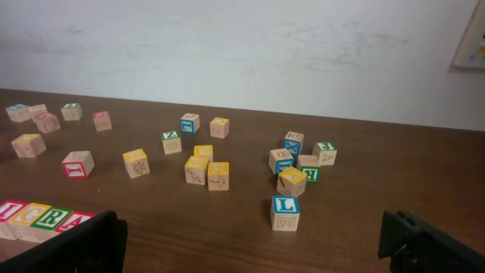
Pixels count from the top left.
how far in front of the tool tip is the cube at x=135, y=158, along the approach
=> Roughly 26.1cm.
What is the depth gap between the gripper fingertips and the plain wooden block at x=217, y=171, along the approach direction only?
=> Roughly 23.3cm.
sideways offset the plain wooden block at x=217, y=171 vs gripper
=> Left 3.4cm.
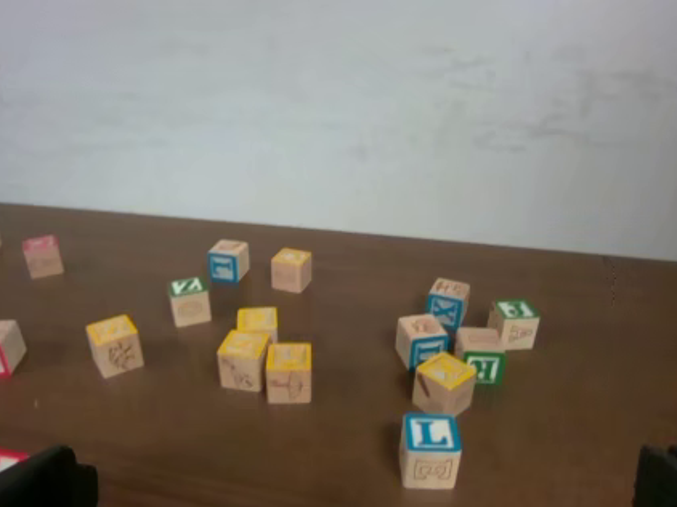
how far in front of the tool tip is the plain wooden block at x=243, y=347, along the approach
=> Roughly 24.9cm.
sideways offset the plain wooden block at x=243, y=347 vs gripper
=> Left 6.9cm.
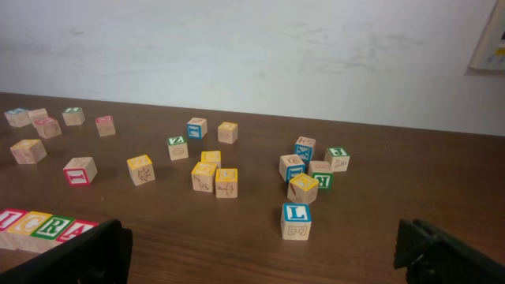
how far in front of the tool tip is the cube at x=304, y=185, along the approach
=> Roughly 22.0cm.
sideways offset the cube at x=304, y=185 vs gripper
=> Right 7.2cm.
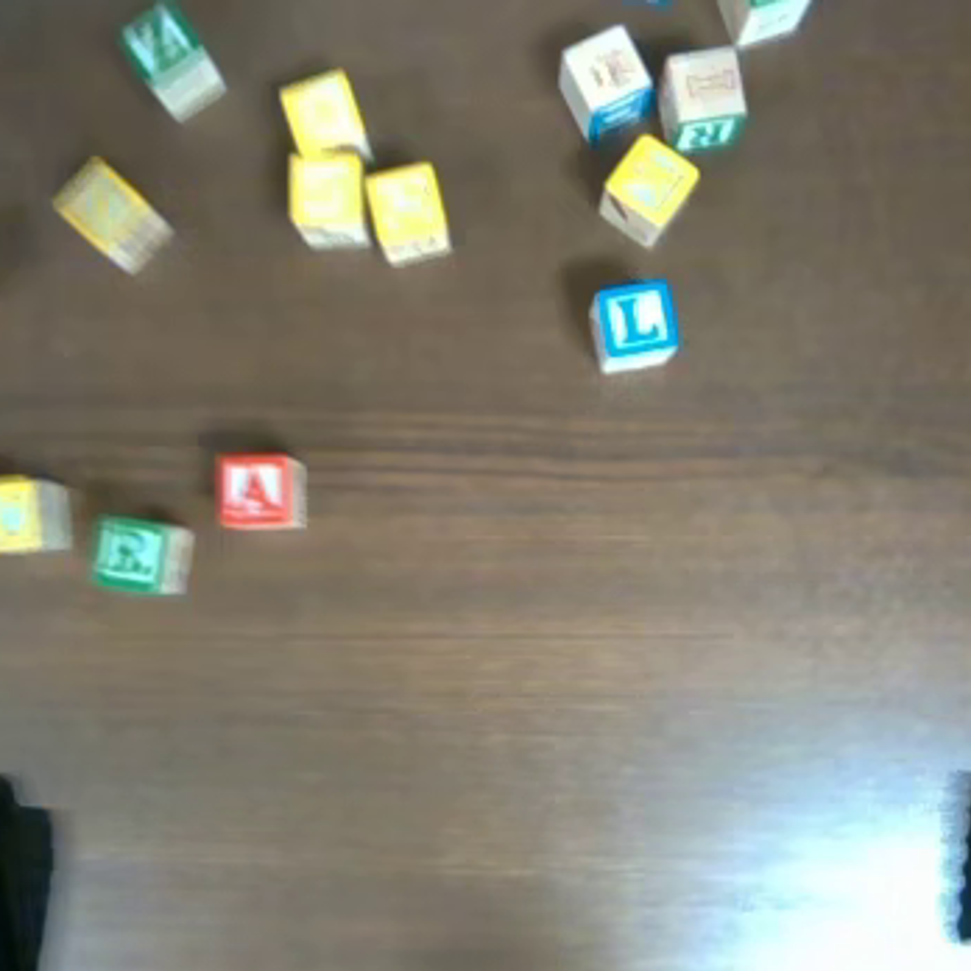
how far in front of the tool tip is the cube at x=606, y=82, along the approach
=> Roughly 36.9cm.
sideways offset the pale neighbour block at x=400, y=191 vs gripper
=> Left 2.8cm.
